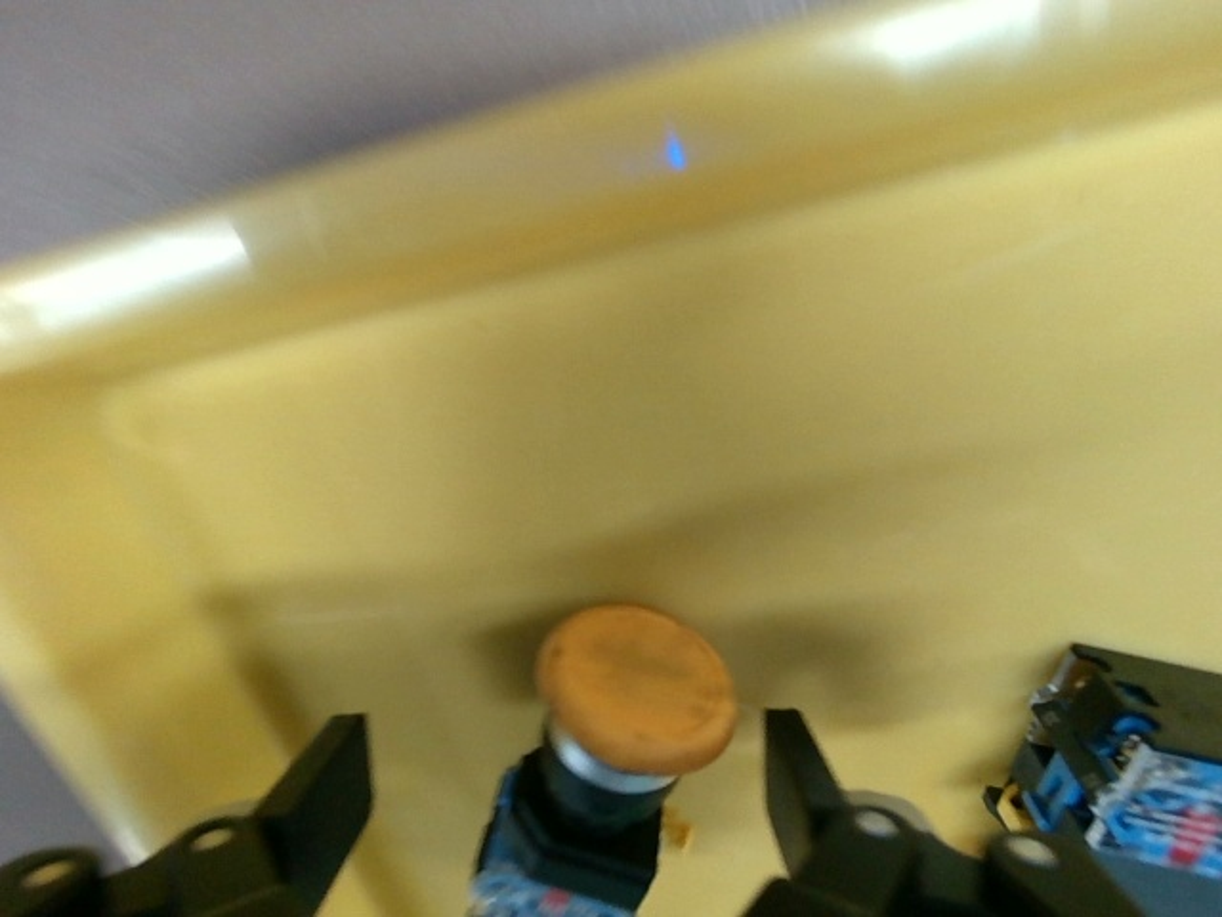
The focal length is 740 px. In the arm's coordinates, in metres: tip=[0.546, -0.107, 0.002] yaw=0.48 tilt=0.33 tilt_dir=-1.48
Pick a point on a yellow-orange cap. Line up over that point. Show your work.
Yellow-orange cap: pixel (632, 686)
Spot straight below the gripper: (566, 730)
Gap right in the picture ≈ 0.016 m
Gap up in the picture ≈ 0.027 m
Picture right, in the arm's axes = (cos(yaw), sin(yaw)) = (cos(0.48), sin(0.48)) = (0.887, 0.462)
Picture up, in the arm's axes = (-sin(yaw), cos(yaw)) = (-0.462, 0.887)
Move = gap right × picture right + gap up × picture up = 0.016 × (0.887, 0.462) + 0.027 × (-0.462, 0.887) = (0.002, 0.031) m
New position = tip + move = (0.546, -0.107) + (0.002, 0.031) = (0.548, -0.076) m
Length of the move = √(0.002² + 0.031²) = 0.031 m
Lined up to begin with (within 0.02 m)? 0.031 ≥ 0.02, so no
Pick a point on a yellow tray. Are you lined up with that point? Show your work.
Yellow tray: pixel (573, 383)
Spot straight below the gripper: (566, 730)
Gap right in the picture ≈ 0.003 m
Gap up in the picture ≈ 0.079 m
Picture right, in the arm's axes = (cos(yaw), sin(yaw)) = (cos(0.48), sin(0.48)) = (0.887, 0.462)
Picture up, in the arm's axes = (-sin(yaw), cos(yaw)) = (-0.462, 0.887)
Move = gap right × picture right + gap up × picture up = 0.003 × (0.887, 0.462) + 0.079 × (-0.462, 0.887) = (-0.034, 0.071) m
New position = tip + move = (0.546, -0.107) + (-0.034, 0.071) = (0.512, -0.036) m
Length of the move = √((-0.034)² + 0.071²) = 0.079 m
Lined up (within 0.02 m)? 0.079 ≥ 0.02, so no
